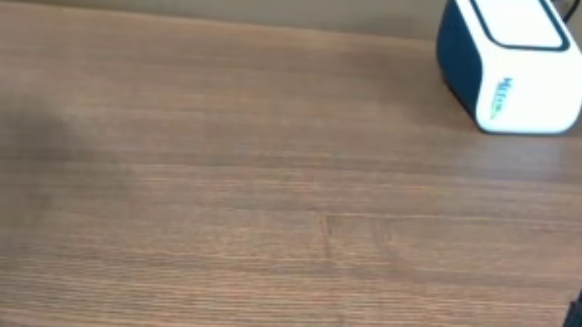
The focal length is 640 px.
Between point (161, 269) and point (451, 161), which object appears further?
point (451, 161)

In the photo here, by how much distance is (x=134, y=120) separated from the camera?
450mm

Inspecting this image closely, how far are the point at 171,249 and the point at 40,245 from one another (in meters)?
0.070

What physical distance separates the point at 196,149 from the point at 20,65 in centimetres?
17.5

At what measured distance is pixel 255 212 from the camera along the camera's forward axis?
1.272ft

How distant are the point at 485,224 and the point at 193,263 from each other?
187 mm

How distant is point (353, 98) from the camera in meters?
0.521

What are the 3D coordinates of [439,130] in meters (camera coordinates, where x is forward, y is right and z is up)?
(0.499, 0.114, 0.027)

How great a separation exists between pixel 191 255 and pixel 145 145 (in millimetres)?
106

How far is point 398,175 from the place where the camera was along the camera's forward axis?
441 millimetres

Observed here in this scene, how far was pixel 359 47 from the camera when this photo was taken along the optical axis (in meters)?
0.602

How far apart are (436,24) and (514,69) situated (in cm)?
18.1

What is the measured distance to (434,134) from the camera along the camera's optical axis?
496 millimetres

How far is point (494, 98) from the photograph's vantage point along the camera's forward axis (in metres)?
0.489

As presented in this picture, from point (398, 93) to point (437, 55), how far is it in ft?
0.198

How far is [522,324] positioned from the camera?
34.8cm

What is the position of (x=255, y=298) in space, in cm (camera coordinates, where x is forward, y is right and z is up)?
(33.3, -1.9, -6.8)

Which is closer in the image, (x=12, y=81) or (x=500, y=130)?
(x=12, y=81)

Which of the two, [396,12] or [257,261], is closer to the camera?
[257,261]

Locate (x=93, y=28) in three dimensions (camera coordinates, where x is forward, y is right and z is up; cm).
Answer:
(55.9, -18.0, 12.3)

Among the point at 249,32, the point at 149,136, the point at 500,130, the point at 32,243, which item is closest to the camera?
the point at 32,243

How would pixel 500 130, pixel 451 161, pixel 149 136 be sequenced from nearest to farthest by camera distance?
1. pixel 149 136
2. pixel 451 161
3. pixel 500 130

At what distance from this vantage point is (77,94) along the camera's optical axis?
1.529 ft
